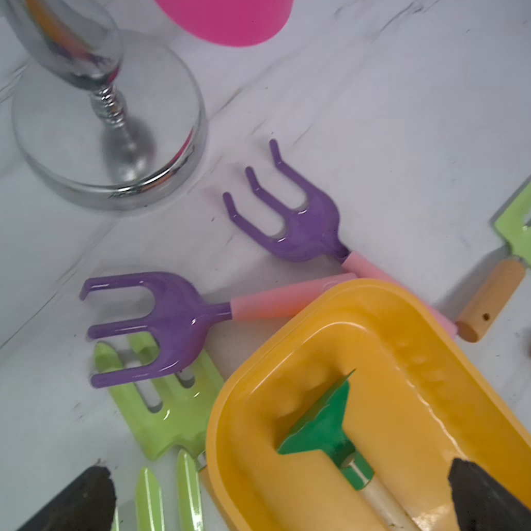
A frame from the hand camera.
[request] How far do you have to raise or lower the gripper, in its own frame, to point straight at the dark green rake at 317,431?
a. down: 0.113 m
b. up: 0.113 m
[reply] a.
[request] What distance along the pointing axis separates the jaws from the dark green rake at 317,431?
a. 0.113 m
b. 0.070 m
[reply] a.
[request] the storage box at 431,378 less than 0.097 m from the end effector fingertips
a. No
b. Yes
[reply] a.
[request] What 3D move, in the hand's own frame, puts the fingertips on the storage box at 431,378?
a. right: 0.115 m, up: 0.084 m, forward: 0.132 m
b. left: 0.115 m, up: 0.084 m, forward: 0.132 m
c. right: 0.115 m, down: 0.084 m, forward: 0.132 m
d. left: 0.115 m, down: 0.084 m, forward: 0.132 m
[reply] c.
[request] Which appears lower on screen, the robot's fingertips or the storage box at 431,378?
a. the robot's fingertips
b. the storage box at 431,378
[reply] a.
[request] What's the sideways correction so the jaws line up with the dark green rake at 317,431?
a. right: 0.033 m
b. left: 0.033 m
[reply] a.
